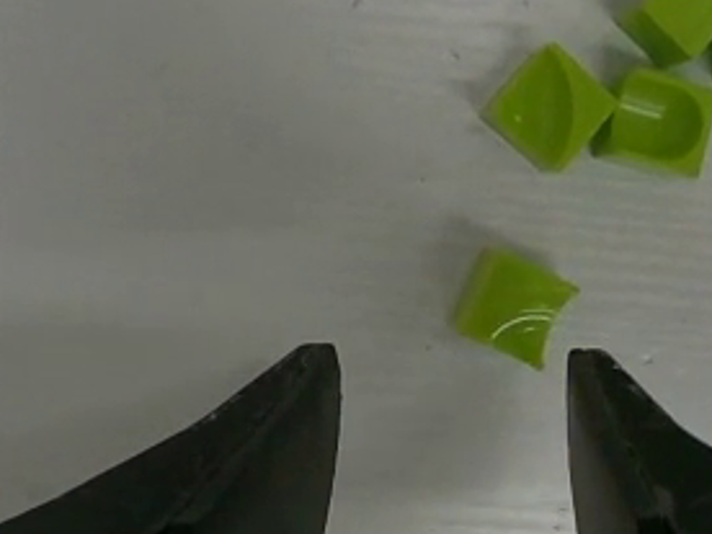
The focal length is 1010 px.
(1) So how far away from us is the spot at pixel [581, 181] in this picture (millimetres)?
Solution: 178 millimetres
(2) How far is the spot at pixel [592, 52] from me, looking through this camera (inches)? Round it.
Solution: 7 inches
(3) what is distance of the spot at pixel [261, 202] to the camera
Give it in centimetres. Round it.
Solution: 18 centimetres
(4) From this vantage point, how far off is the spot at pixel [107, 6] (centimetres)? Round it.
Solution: 17 centimetres
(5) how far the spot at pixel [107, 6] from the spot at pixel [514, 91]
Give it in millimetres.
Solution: 69 millimetres
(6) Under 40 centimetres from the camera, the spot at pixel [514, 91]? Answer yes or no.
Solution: yes
